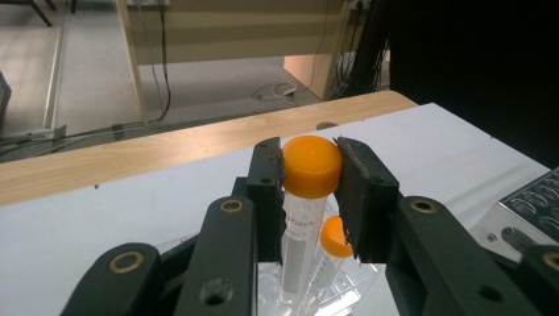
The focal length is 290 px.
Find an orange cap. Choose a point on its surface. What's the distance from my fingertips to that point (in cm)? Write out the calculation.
Where the fingertips would meet: pixel (304, 163), depth ≈ 11.2 cm
Orange cap: pixel (336, 246), depth ≈ 14.8 cm
Ahead = object depth - fingertip depth = 14.8 - 11.2 = 3.6 cm
Right of the fingertips ≈ 2.0 cm
Down from the fingertips ≈ 4.4 cm
Total distance = √(ahead² + right² + down²) = √(3.6² + 2.0² + 4.4²) = 6.0 cm
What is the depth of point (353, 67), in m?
1.537
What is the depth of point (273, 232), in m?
0.079
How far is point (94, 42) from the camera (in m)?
2.377
